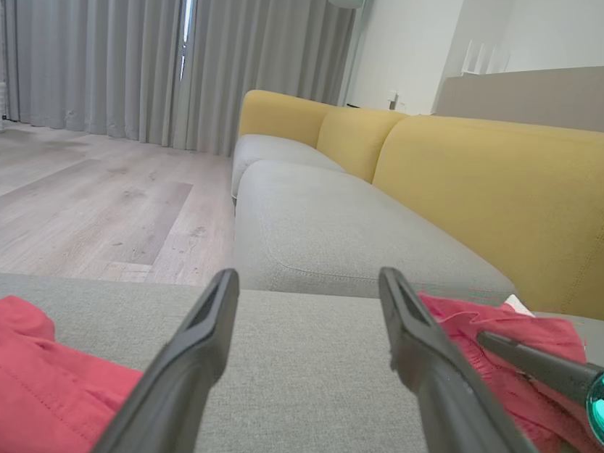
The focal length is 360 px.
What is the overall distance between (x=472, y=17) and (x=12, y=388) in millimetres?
2113

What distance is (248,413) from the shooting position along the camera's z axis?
0.229 meters

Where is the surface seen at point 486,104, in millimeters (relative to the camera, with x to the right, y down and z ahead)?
(752, -498, 1463)

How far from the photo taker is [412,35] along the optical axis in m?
2.158

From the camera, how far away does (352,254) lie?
0.655 m

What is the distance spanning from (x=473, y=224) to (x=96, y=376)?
955mm

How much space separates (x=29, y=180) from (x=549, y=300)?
6.949ft

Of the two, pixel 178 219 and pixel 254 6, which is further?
pixel 254 6

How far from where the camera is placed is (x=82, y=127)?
10.572 ft

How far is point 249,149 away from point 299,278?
1.456m

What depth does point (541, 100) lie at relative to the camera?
46.83 inches

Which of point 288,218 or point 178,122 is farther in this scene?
point 178,122

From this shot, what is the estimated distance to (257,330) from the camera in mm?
328

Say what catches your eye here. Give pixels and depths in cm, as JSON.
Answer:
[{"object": "yellow-backed sofa", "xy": [494, 177], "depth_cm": 91.5}]

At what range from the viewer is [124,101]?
3225mm

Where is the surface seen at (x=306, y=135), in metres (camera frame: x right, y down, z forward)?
(0.033, -0.679, 2.722)

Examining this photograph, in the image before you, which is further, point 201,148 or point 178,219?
point 201,148

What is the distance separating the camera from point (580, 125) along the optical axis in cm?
103.5
